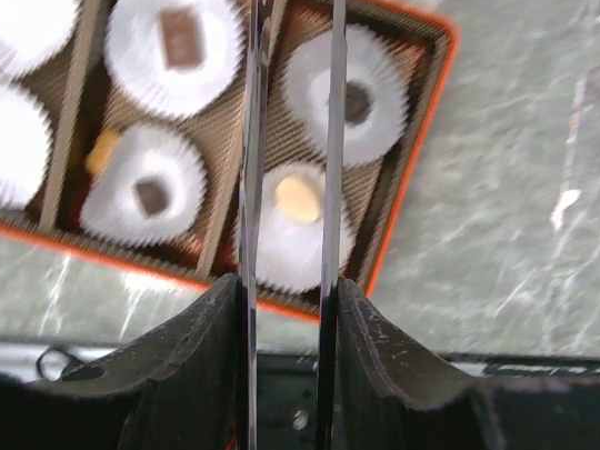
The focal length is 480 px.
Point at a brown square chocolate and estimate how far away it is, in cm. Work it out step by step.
Position in the image: (181, 38)
Endpoints: (177, 9), (185, 69)
Apparent span = √((185 − 177)² + (69 − 9)²) = 61 px
Actual span ≈ 3.7 cm
Distance = focal length × actual span ÷ apparent span = 480 × 3.7 ÷ 61 = 29.1 cm
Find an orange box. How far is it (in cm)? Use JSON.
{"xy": [411, 127], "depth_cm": 30.0}
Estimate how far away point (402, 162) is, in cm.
30.0
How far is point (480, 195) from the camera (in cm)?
35.5
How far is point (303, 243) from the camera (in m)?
0.349
